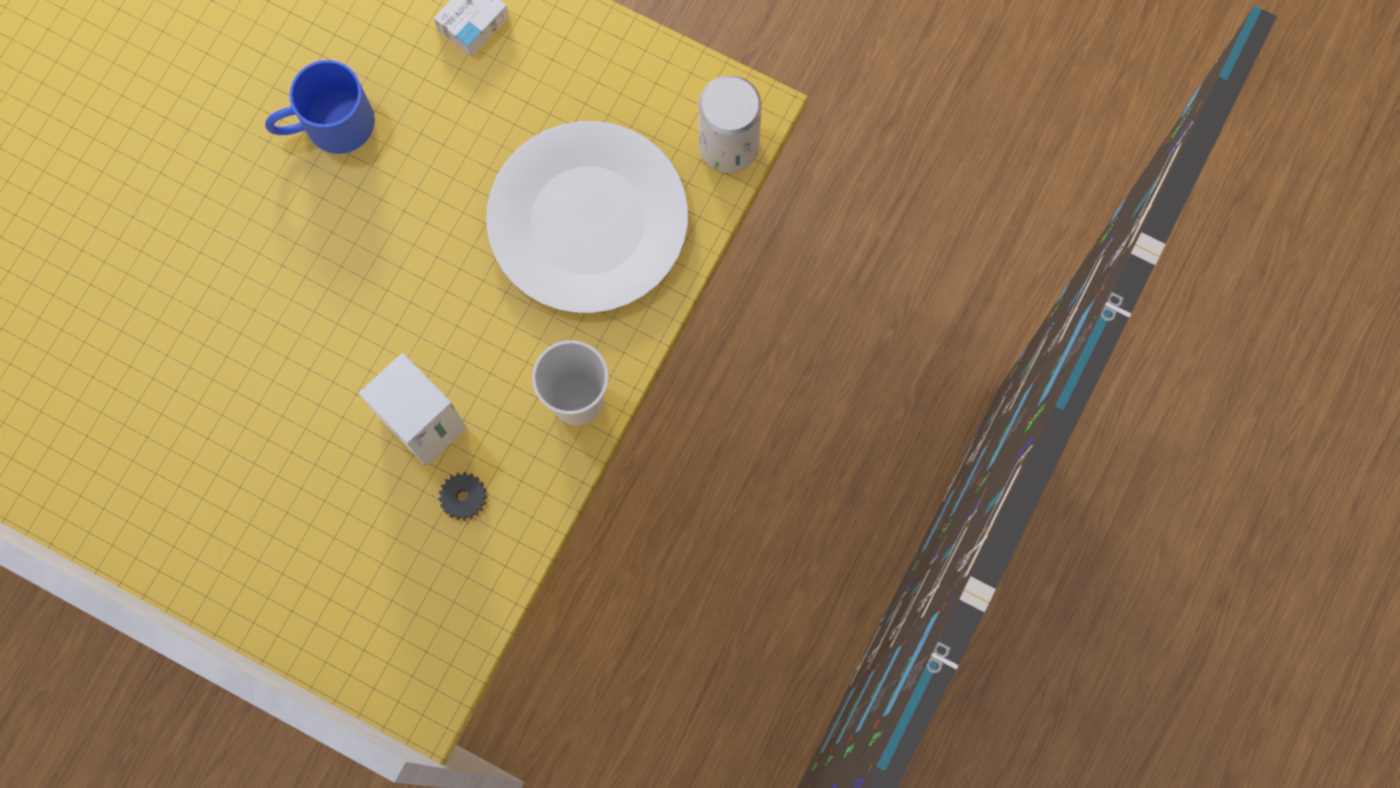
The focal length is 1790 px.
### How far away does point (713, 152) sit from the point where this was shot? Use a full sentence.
The estimated depth of point (713, 152) from the camera is 1.91 m.

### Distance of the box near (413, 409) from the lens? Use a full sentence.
The depth of the box near (413, 409) is 1.78 m.

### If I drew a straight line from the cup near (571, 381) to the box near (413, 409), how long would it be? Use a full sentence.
The Euclidean distance from the cup near (571, 381) to the box near (413, 409) measures 0.20 m.

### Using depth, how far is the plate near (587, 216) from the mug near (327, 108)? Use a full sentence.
The plate near (587, 216) and the mug near (327, 108) are 0.32 m apart.

